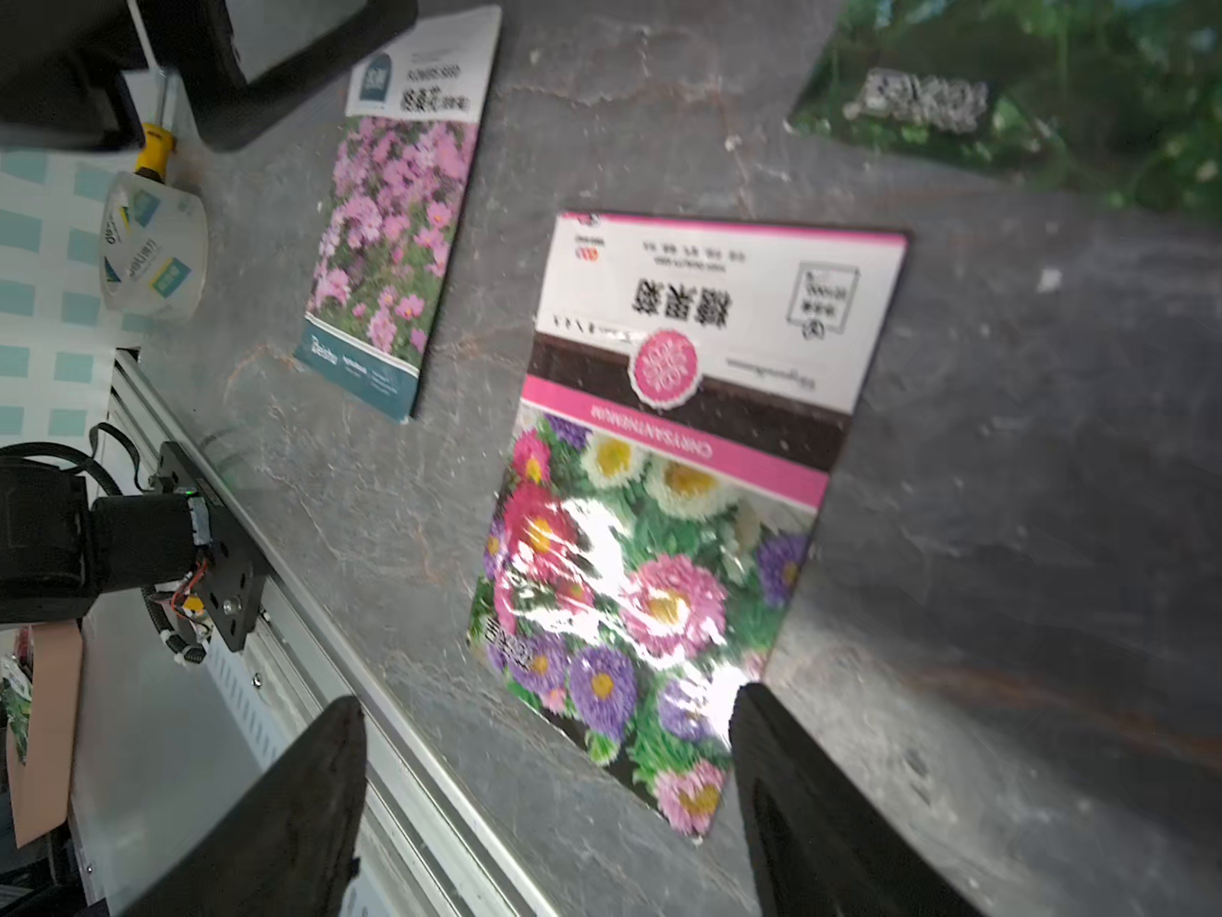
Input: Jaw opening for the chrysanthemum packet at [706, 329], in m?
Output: Around 0.110 meters
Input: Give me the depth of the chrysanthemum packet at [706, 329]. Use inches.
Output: Around 6.4 inches
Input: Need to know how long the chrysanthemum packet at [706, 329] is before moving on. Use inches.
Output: Around 6.9 inches
